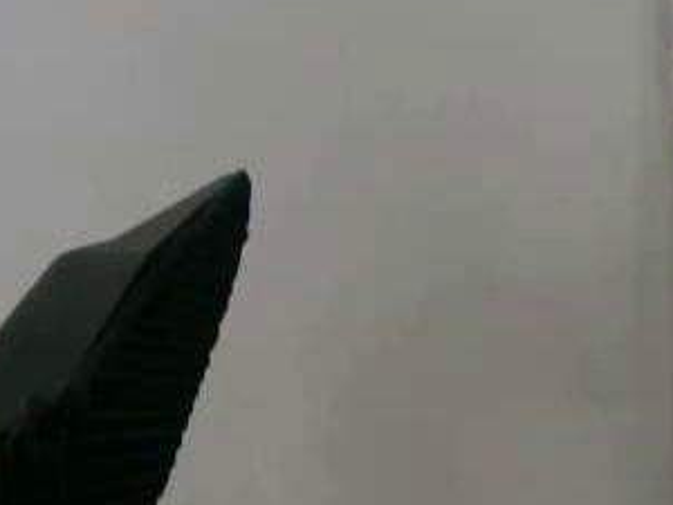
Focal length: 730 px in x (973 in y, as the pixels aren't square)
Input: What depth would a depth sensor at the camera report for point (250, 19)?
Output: Roughly 40.6 cm
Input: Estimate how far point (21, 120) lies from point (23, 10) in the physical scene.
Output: Roughly 4.4 cm
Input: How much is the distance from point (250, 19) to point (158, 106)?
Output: Roughly 6.2 cm
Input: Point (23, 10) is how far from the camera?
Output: Roughly 40.9 cm
